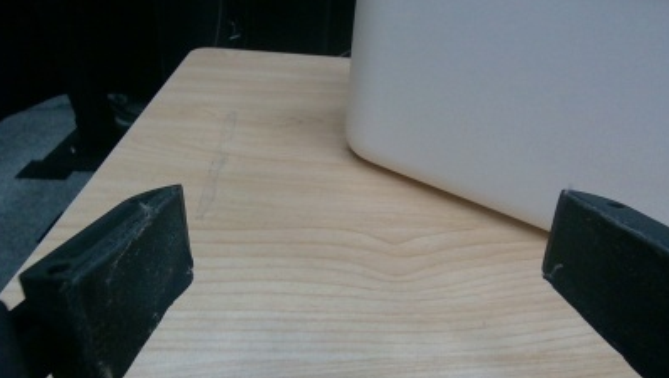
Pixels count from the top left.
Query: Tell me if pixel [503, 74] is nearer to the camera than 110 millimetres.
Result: no
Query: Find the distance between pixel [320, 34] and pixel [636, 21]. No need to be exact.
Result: approximately 1603 millimetres
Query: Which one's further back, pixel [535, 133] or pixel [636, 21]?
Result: pixel [535, 133]
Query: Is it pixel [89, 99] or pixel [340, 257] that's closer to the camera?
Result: pixel [340, 257]
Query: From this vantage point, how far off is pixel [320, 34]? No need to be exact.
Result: approximately 1622 millimetres
